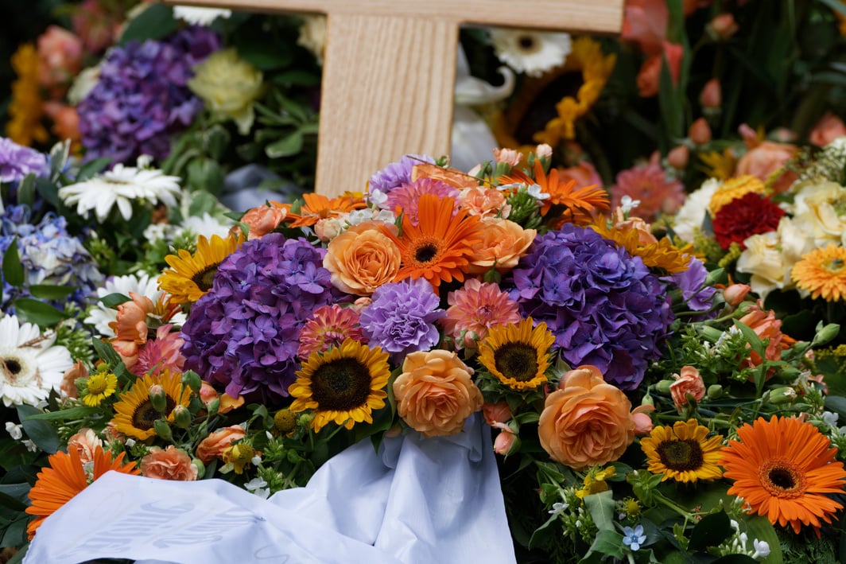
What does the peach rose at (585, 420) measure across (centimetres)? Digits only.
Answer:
8.0
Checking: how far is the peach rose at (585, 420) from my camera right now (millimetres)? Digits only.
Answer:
1014
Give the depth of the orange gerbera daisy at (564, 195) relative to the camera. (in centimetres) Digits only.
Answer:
116.4
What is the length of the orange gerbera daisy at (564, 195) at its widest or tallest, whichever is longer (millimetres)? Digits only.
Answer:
96
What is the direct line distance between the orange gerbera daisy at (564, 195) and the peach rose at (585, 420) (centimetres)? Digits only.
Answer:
23.5
